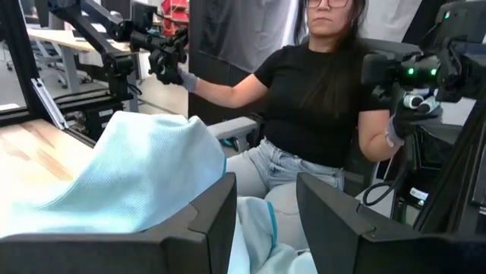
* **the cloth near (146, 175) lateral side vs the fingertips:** left
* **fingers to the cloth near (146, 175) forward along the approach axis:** 0.055 m
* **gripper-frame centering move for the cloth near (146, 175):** left 0.079 m, then down 0.026 m
